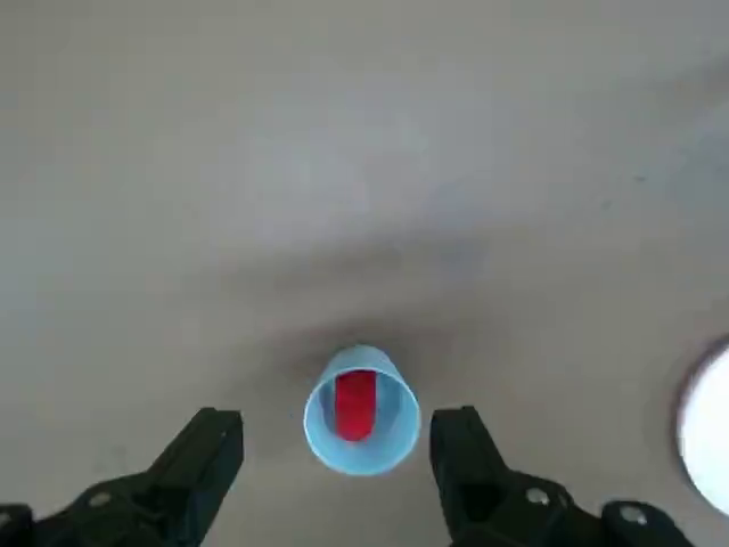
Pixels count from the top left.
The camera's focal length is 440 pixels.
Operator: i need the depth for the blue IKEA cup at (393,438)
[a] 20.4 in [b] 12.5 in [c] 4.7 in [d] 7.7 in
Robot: [b] 12.5 in
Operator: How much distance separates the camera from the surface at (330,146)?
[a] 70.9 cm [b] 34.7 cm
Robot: [b] 34.7 cm
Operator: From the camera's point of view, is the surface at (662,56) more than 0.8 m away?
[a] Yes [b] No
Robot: [b] No
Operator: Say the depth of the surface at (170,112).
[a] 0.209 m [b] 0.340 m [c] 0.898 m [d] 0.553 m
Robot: [b] 0.340 m
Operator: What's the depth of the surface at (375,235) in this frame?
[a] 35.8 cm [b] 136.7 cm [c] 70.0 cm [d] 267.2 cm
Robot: [a] 35.8 cm
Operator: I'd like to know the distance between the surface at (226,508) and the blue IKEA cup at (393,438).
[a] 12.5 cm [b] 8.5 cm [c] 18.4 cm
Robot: [c] 18.4 cm
